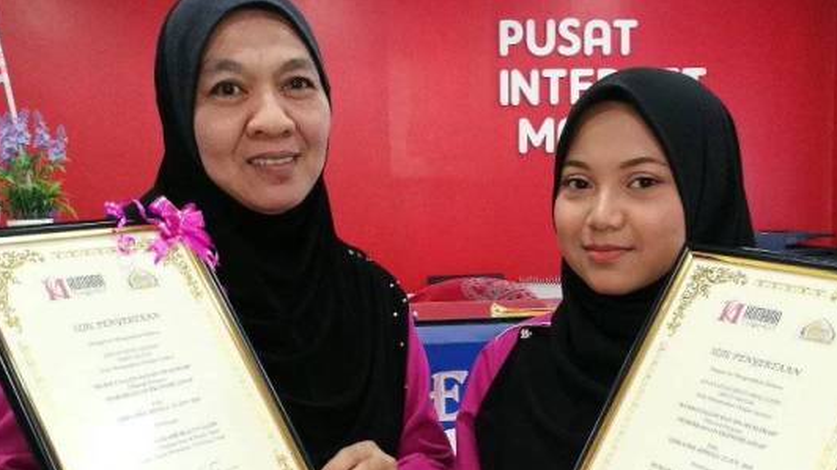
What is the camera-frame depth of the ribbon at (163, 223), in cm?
66.5
